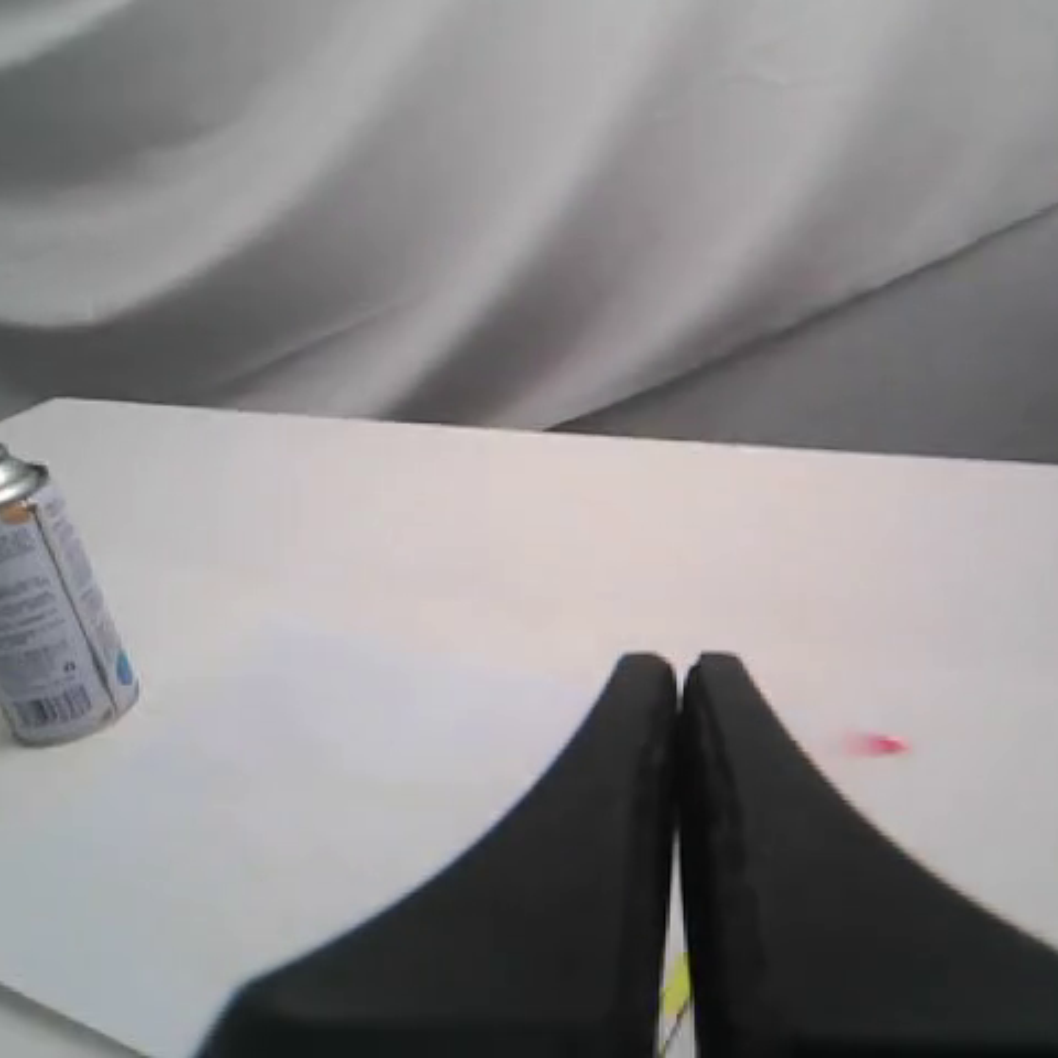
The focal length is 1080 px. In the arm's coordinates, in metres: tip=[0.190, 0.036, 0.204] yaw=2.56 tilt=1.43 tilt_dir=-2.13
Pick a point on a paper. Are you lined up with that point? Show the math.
Paper: at (294, 818)
Spot straight below the gripper: below the image
Gap right in the image ≈ -0.197 m
Gap up in the image ≈ 0.268 m
Image right, in the arm's axes = (cos(yaw), sin(yaw)) = (cos(2.56), sin(2.56)) = (-0.836, 0.549)
Image up, in the arm's axes = (-sin(yaw), cos(yaw)) = (-0.549, -0.836)
Move = gap right × image right + gap up × image up = -0.197 × (-0.836, 0.549) + 0.268 × (-0.549, -0.836) = (0.018, -0.332) m
Target = tip + move = (0.190, 0.036) + (0.018, -0.332) = (0.208, -0.296) m
Length of the move = √(0.018² + (-0.332)²) = 0.332 m
Lined up (within 0.02 m)? 0.332 ≥ 0.02, so no
